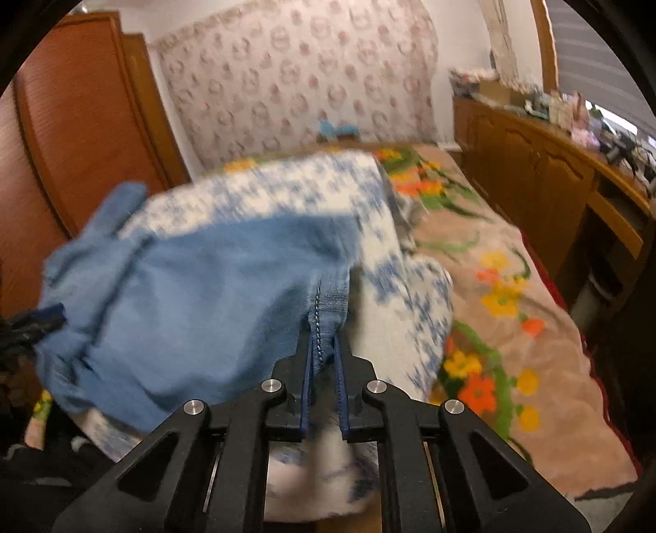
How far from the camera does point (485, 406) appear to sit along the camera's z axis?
0.30 metres

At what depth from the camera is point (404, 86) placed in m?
1.46

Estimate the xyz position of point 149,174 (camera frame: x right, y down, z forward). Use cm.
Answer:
(-93.8, -52.9, 106.9)

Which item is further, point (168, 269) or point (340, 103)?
point (340, 103)

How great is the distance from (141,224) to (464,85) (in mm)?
2015

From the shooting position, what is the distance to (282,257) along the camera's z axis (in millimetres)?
206

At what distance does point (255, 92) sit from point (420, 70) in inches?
51.32

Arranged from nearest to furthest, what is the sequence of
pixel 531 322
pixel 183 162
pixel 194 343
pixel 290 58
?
pixel 194 343 < pixel 531 322 < pixel 290 58 < pixel 183 162

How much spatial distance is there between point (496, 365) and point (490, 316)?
102 millimetres

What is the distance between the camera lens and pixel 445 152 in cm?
106.5

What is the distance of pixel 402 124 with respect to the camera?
1.69m

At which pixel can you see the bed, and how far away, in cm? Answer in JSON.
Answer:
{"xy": [513, 287], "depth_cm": 41.4}

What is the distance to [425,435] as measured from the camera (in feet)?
0.20

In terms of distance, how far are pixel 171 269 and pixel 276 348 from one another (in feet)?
0.54

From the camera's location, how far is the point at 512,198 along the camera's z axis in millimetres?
1081

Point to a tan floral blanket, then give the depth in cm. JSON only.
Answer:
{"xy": [492, 328], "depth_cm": 37.9}

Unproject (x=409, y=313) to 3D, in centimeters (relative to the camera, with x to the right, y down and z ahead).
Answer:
(6.1, 2.9, 16.6)

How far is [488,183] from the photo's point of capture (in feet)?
4.37

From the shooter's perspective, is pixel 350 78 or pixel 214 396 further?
pixel 350 78
